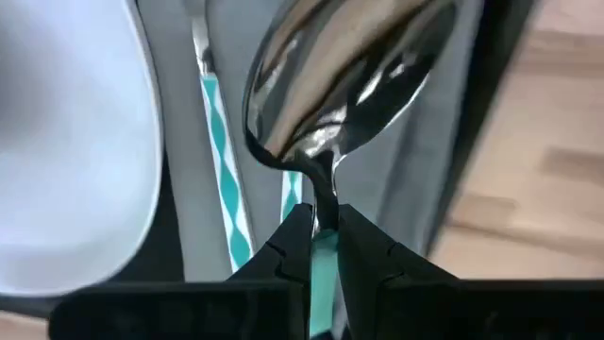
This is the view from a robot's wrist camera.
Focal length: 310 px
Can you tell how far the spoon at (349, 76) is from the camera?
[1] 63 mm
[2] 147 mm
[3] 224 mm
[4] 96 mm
[4] 96 mm
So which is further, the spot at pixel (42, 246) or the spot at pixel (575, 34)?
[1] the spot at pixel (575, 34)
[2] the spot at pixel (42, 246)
[2] the spot at pixel (42, 246)
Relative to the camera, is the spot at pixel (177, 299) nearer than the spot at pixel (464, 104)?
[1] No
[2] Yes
[2] Yes
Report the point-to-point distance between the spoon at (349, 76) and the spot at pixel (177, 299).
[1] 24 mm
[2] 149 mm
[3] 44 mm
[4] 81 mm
[4] 81 mm
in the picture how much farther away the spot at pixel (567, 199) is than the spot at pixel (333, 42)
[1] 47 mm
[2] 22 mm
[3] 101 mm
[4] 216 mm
[1] 47 mm
